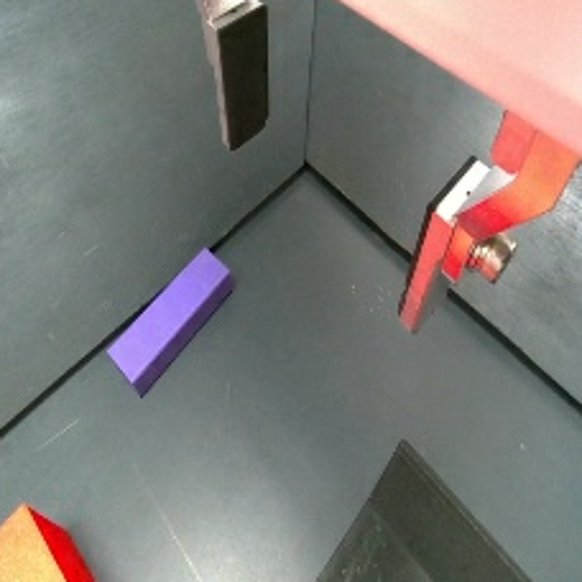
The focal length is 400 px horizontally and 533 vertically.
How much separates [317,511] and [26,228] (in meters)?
0.255

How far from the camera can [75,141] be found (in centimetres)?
30.0

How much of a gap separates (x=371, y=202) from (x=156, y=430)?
0.233 metres

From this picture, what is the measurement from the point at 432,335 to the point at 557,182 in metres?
0.262

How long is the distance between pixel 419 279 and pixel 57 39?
0.307 m

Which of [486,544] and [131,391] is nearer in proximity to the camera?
[486,544]

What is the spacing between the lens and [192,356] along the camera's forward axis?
32.0cm

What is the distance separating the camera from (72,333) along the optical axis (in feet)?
1.007

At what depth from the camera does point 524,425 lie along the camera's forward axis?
0.290 metres

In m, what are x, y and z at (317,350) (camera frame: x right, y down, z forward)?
(0.021, 0.036, 0.320)

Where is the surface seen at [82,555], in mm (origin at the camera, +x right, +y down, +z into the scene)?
(-134, 127, 257)

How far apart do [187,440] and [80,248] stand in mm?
138

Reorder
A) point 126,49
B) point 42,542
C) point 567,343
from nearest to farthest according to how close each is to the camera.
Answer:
point 42,542 → point 567,343 → point 126,49

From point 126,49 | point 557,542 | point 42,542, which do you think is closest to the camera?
point 42,542

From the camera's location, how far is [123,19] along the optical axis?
31.2cm

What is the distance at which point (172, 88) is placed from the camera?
1.095 feet

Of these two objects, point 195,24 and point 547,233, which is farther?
point 195,24

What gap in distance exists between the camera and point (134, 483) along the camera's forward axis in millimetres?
276

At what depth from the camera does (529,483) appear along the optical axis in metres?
0.272

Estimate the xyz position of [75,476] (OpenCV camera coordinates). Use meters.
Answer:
(-0.151, 0.097, 0.279)

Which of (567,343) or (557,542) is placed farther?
(567,343)

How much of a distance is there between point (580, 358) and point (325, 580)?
0.218 metres

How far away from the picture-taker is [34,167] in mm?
289
